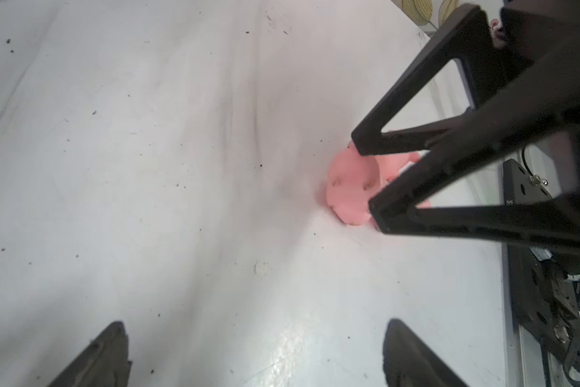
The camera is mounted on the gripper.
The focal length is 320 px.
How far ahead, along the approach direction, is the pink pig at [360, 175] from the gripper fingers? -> 102mm
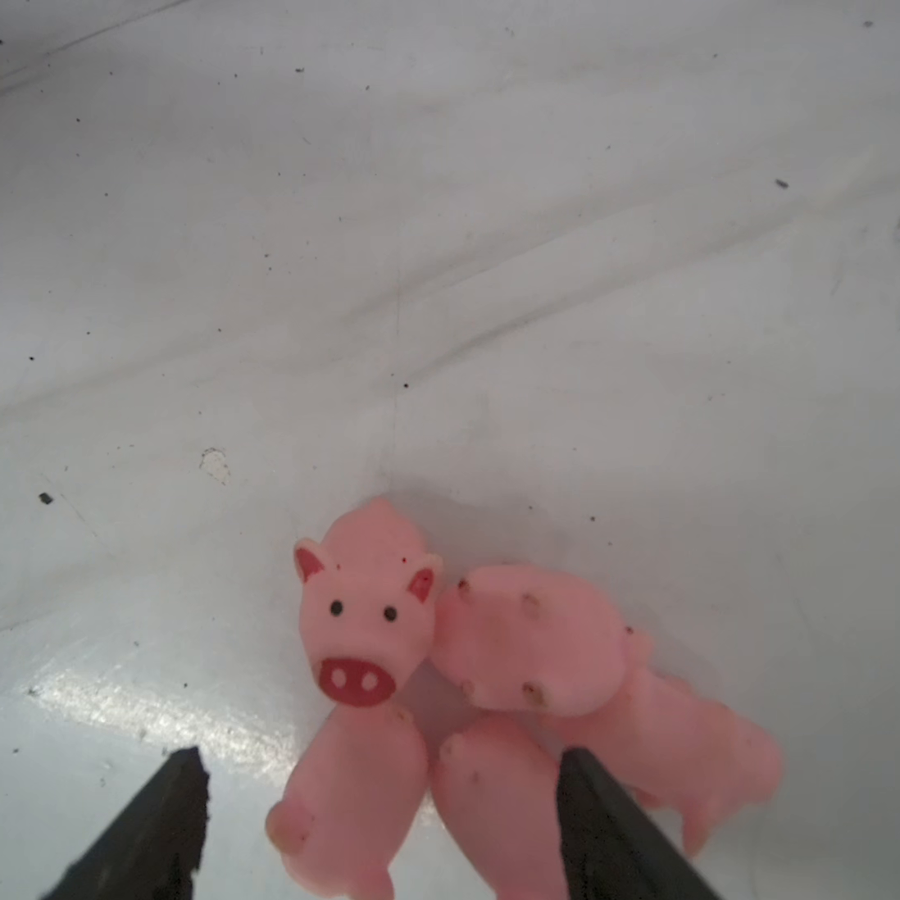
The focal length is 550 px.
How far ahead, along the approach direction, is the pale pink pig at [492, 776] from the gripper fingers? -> 19mm
